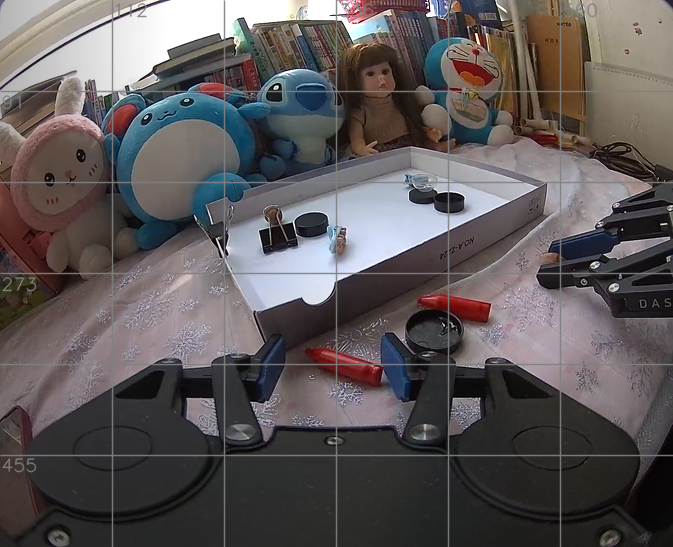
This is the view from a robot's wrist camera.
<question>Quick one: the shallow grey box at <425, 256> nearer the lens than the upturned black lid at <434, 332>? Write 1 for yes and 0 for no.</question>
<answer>0</answer>
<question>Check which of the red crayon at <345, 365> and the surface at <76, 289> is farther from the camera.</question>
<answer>The surface at <76, 289>.</answer>
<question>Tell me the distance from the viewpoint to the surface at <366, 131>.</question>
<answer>Approx. 49.0 cm.</answer>
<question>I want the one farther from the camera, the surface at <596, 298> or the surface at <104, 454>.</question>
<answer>The surface at <596, 298>.</answer>
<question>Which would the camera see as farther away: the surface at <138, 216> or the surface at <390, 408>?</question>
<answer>The surface at <138, 216>.</answer>
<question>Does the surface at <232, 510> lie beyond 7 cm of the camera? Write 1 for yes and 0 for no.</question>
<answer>0</answer>
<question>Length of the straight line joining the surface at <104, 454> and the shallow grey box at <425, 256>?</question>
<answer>Approx. 19.7 cm.</answer>
